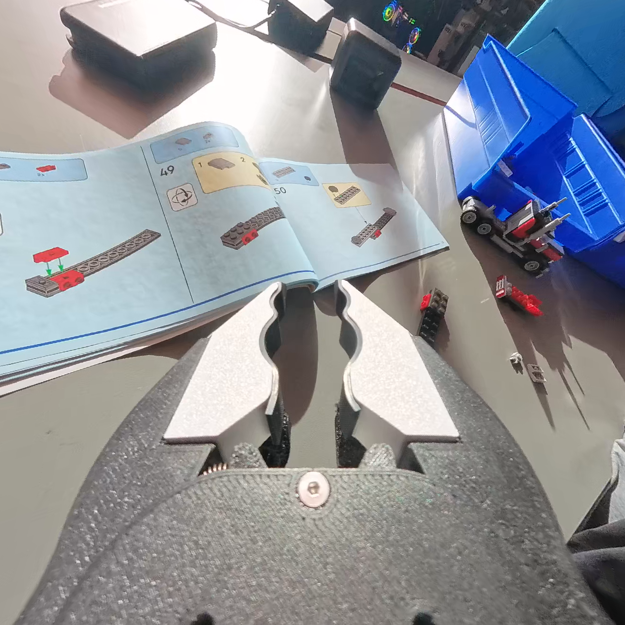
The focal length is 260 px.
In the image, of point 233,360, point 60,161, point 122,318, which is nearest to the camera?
point 233,360

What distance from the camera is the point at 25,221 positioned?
0.137m

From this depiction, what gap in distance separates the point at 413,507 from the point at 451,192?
408 millimetres

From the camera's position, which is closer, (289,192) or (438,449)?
(438,449)

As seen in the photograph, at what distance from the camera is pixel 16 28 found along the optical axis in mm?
188

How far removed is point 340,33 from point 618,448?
2.284ft

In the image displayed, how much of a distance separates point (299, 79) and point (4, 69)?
27.3 centimetres

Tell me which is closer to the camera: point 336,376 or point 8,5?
point 336,376

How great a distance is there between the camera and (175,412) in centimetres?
6.9

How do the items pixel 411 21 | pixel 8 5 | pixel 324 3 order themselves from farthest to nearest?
pixel 411 21 → pixel 324 3 → pixel 8 5

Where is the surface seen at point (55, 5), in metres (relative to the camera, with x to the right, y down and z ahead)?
(-0.208, -0.248, 0.212)

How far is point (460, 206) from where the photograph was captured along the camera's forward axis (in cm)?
35.3

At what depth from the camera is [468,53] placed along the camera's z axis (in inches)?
122.14

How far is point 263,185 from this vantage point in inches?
7.06

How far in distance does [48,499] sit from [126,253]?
0.116 meters

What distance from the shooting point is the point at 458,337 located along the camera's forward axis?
23.8cm

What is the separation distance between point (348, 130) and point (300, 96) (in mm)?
67

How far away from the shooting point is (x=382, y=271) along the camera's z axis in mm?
236

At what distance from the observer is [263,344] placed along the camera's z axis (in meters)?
0.091

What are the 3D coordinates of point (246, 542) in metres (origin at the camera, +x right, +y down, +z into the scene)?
(-0.011, 0.038, 0.044)

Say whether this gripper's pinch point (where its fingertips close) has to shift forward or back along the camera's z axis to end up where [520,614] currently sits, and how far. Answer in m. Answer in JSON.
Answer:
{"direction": "back", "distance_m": 0.115}

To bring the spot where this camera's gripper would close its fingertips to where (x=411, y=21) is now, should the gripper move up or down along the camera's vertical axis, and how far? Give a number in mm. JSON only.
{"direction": "up", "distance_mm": 2775}

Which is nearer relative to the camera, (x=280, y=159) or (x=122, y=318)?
(x=122, y=318)

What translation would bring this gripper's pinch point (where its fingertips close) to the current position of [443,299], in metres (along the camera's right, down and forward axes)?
(0.118, 0.005, 0.084)

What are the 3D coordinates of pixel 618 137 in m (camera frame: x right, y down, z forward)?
(0.596, -0.340, 0.511)

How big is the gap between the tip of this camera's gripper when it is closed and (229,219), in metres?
0.065

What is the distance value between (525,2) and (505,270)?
13.532 ft
